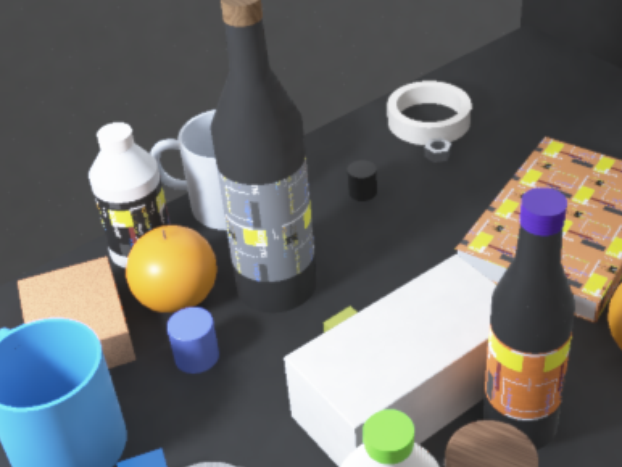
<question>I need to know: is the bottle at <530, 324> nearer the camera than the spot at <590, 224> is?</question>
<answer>yep</answer>
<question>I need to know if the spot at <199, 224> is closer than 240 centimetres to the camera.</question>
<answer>yep</answer>
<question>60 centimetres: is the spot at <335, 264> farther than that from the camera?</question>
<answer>yep</answer>
